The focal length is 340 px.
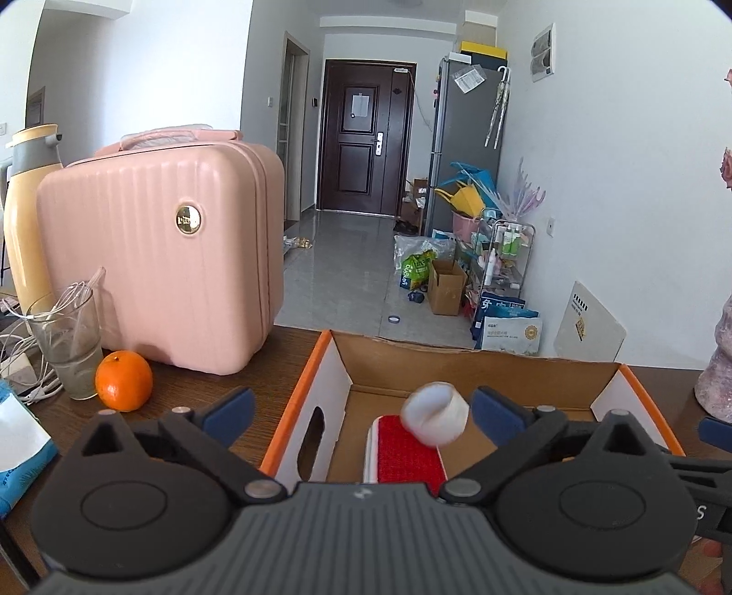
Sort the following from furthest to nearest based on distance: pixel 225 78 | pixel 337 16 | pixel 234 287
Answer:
pixel 337 16 > pixel 225 78 > pixel 234 287

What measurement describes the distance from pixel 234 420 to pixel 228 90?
8.697ft

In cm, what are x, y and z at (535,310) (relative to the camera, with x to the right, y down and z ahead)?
(87.9, 2.7, 160.9)

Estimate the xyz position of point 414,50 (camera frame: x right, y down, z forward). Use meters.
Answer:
(0.632, -3.181, 3.373)

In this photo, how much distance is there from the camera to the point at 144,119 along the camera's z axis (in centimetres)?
210.0

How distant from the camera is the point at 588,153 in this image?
111.2cm

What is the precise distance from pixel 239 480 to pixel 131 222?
0.951 feet

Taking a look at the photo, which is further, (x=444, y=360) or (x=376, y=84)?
(x=376, y=84)

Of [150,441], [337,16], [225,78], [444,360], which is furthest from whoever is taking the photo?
[337,16]

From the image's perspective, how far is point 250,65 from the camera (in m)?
2.00

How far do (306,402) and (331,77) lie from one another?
4578mm

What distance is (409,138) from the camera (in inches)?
156.28

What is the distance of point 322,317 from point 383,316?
372mm

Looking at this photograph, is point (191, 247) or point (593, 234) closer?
point (191, 247)

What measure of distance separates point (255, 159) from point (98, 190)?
0.16m

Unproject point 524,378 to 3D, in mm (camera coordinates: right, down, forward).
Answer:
(163, 74, 315)

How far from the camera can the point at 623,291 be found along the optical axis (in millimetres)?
886

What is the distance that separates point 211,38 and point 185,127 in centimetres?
252.4

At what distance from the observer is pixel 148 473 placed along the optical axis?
5.5cm

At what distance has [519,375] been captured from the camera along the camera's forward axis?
0.32m

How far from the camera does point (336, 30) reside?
3.32 metres

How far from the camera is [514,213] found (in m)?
2.02

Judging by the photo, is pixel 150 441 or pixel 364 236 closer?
pixel 150 441
